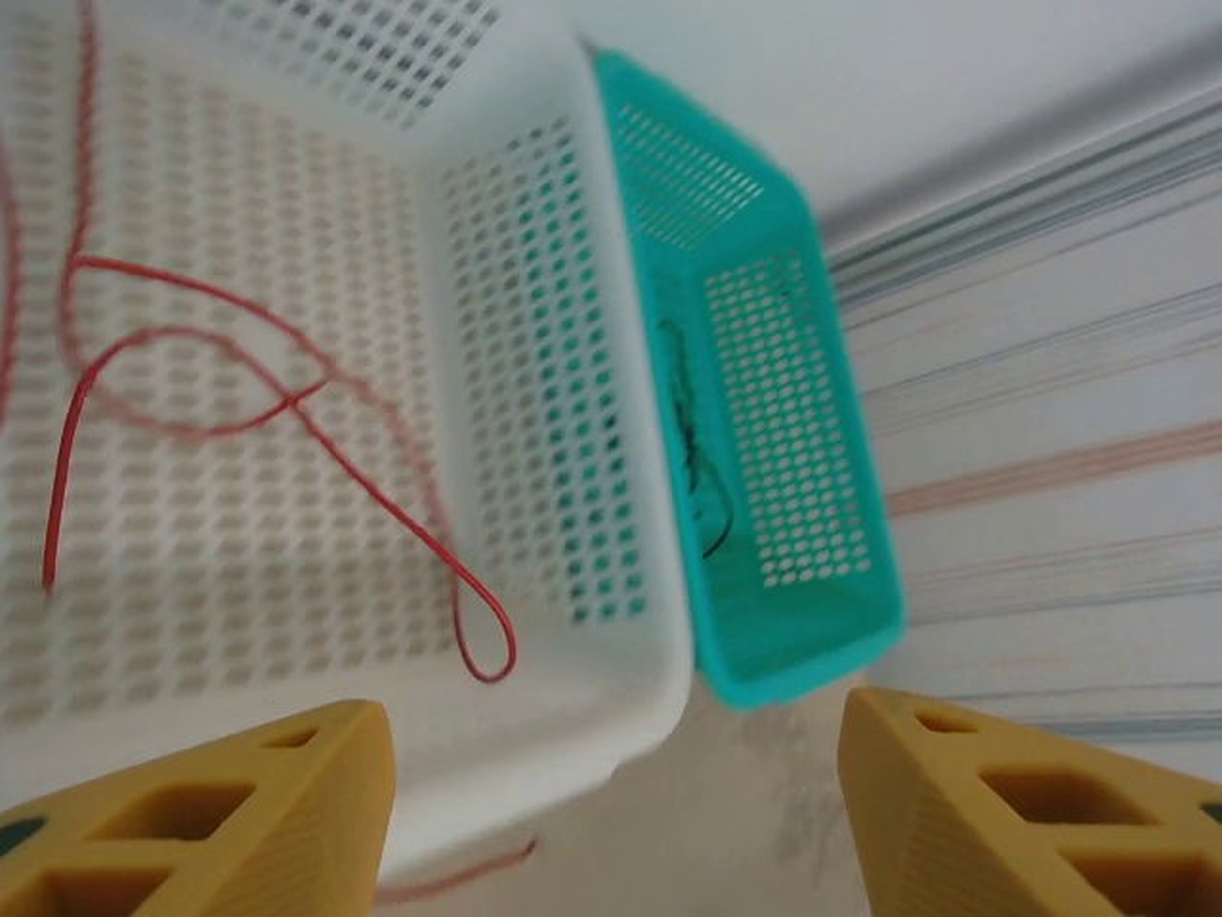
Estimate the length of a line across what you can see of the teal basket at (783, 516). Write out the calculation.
Real size ≈ 35.4 cm
Edge pixels: (711, 117), (811, 689)
Apparent size = sqrt((811 - 711)^2 + (689 - 117)^2) = 581 px
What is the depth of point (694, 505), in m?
0.536
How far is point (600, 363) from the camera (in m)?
0.348
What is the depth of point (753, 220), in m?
0.578
